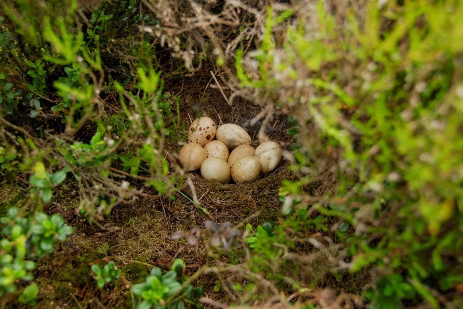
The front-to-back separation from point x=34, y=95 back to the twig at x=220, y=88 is 4.2 inches.
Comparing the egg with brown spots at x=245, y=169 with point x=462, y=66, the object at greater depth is the egg with brown spots at x=245, y=169.
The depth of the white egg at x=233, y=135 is 21.2 inches.
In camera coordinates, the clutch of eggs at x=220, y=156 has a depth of 20.6 inches.
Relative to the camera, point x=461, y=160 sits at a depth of 10.4 inches.
